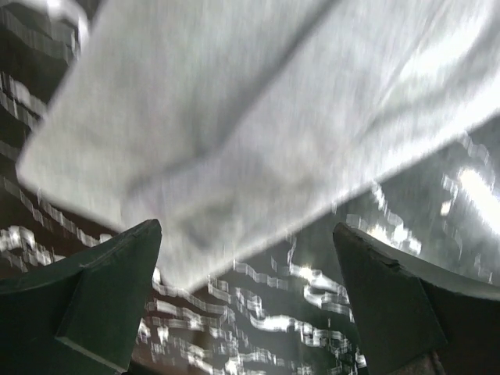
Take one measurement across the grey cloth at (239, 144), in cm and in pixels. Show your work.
Real size ≈ 22.8 cm
Opposite edges: (28, 144), (444, 144)
Apparent size = 444 − 28 = 416 px
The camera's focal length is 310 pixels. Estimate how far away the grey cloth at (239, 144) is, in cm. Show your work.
Distance = focal length × real size / apparent size = 310 × 22.8 / 416 = 17.0 cm
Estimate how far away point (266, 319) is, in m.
0.253
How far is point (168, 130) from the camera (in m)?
0.167
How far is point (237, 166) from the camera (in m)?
0.170
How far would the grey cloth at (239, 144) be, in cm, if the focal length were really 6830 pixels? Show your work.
Distance = focal length × real size / apparent size = 6830 × 22.8 / 416 = 374.3 cm
